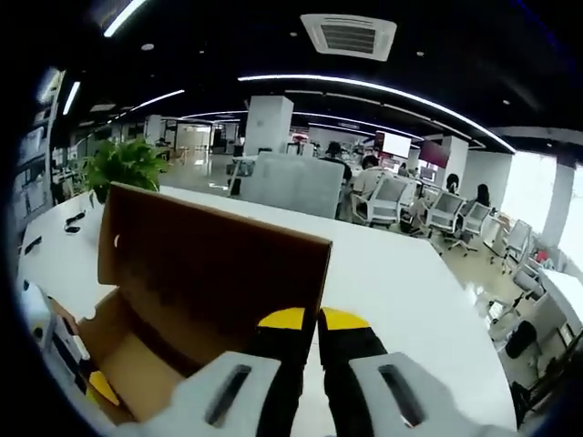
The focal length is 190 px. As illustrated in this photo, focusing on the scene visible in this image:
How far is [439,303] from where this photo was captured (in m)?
0.387

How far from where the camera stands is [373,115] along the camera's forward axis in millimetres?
4667

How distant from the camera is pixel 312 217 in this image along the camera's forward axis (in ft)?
2.744

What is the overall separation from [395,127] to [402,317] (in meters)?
5.834

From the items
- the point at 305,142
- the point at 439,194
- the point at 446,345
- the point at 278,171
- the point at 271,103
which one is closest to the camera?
the point at 446,345

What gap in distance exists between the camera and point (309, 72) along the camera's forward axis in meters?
2.893

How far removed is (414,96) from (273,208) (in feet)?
12.799

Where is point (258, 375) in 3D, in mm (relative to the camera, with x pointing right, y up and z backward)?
(-15, -50, -47)

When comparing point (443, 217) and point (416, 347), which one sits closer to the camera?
point (416, 347)

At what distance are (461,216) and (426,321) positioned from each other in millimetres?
3126

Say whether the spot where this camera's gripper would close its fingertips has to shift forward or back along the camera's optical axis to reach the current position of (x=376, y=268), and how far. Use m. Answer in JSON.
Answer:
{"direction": "forward", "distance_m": 0.401}

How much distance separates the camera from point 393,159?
9.622 ft

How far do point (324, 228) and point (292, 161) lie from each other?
1.296ft

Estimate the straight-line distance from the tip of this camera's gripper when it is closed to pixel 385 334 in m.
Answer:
0.284

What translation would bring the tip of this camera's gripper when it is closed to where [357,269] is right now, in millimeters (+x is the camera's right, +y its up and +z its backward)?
(136, -75, -387)

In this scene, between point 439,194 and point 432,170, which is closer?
point 439,194

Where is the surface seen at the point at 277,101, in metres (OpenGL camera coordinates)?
(-0.748, 3.270, -4.394)

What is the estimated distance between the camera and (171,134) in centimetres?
440.6

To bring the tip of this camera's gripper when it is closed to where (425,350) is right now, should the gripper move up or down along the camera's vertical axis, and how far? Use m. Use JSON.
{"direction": "down", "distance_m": 0.196}

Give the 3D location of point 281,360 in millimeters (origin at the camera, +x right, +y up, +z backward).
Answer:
(-9, -51, -57)

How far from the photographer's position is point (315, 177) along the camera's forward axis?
897 mm

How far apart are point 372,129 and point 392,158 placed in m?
2.526

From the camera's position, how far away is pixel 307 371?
0.747 ft

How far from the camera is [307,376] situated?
221mm

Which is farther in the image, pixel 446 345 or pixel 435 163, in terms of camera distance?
pixel 435 163

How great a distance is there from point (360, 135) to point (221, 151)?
4.021m

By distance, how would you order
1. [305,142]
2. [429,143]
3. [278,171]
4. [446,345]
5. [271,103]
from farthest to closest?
[305,142] > [271,103] > [429,143] > [278,171] > [446,345]
